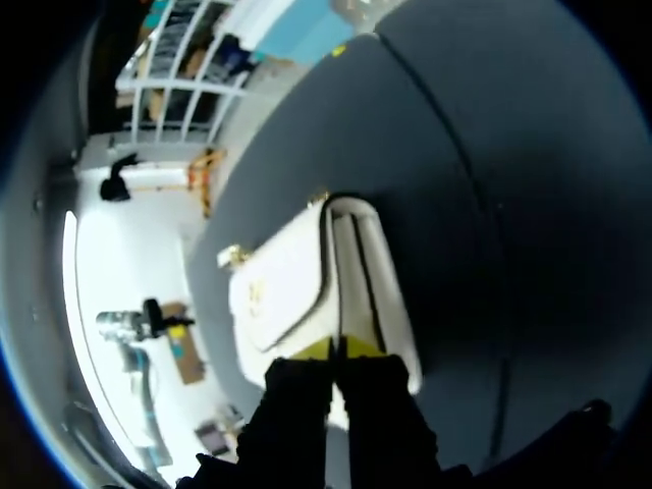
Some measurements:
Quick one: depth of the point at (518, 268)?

Its depth is about 9.1 cm.

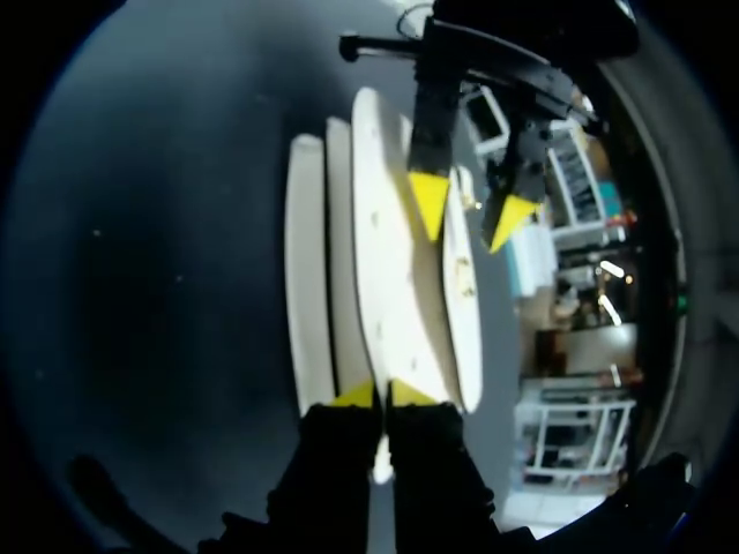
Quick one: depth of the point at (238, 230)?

Its depth is about 11.2 cm.

